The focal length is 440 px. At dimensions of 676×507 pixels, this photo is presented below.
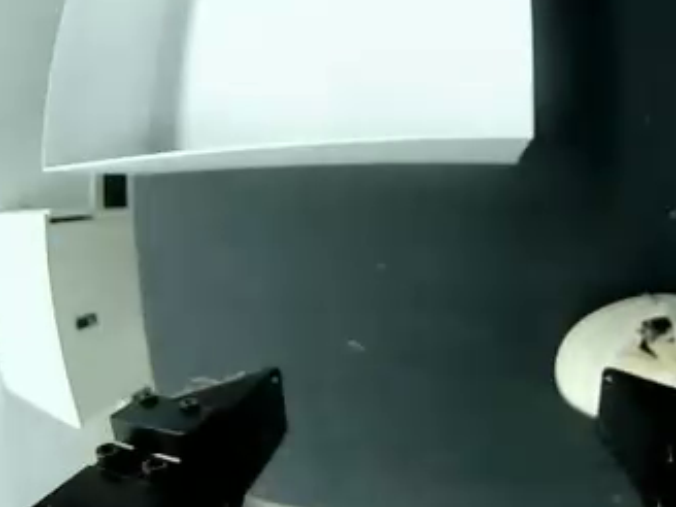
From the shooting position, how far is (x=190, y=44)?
1.330 feet

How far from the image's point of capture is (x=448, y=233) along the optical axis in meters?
0.34

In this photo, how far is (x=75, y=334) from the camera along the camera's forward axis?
81.2 cm

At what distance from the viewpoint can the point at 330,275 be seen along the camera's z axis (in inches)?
14.97

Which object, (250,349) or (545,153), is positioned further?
(250,349)

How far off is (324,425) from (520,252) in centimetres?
24.7

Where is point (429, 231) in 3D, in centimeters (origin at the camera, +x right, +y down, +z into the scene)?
(7.4, -1.7, 34.6)

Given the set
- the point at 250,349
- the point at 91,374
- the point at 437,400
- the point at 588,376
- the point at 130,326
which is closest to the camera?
the point at 588,376

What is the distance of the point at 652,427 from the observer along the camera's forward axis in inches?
2.50

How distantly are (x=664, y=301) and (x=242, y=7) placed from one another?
0.47 meters

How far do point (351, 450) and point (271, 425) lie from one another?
33.3 cm

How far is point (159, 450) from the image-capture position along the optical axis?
74 mm

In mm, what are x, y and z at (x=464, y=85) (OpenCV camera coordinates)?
(98, -135, 320)

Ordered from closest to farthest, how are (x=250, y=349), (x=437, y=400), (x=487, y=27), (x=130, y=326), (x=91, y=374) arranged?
(x=487, y=27) → (x=437, y=400) → (x=250, y=349) → (x=91, y=374) → (x=130, y=326)

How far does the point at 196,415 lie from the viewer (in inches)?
3.26

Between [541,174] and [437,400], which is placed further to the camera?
[437,400]

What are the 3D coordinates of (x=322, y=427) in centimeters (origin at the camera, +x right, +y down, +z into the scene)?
(-2.1, 17.0, 40.7)

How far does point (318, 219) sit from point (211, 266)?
0.13 meters

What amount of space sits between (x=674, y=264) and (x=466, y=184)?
0.627ft

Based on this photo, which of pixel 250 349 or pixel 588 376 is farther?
pixel 250 349

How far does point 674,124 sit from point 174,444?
383mm

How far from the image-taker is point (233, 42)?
1.269 feet

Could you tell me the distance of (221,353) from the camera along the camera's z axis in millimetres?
434
